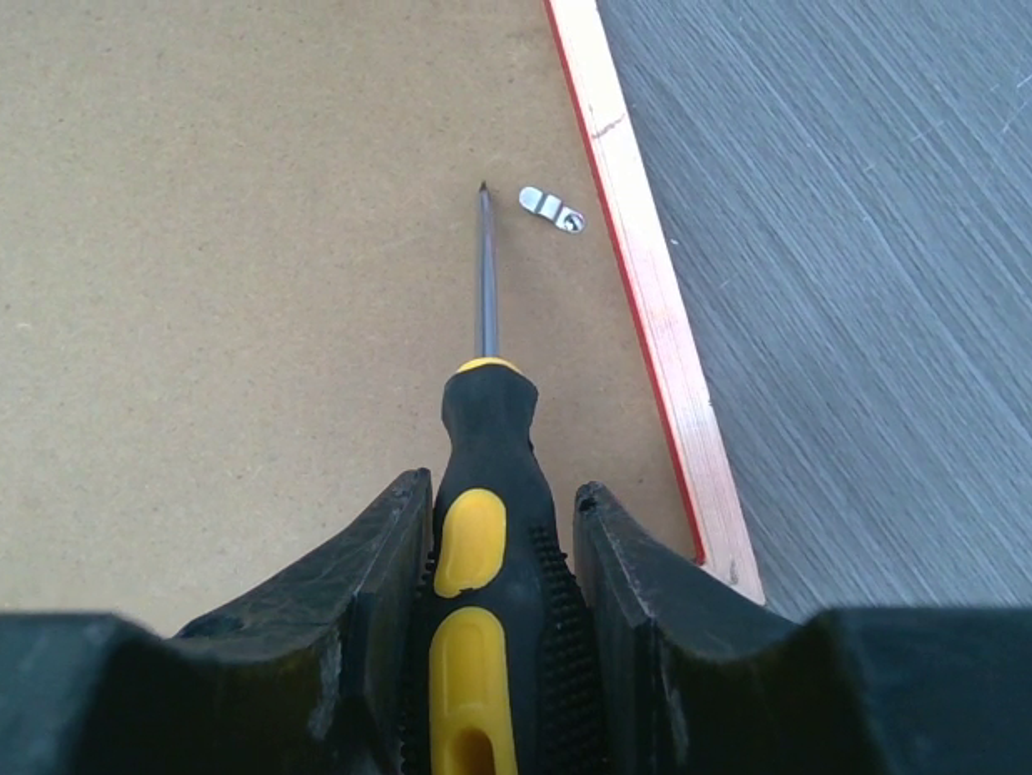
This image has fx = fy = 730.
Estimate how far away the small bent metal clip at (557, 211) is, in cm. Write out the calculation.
Actual size ≈ 2.4 cm
Opposite edges: (521, 190), (583, 227)
Size in pixels = √((583 − 521)² + (227 − 190)²) = 72 px
Depth = focal length × actual size ÷ size in pixels = 730 × 2.4 ÷ 72 = 24.3 cm
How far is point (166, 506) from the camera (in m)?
0.218
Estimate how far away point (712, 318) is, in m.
0.248
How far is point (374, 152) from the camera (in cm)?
23.8
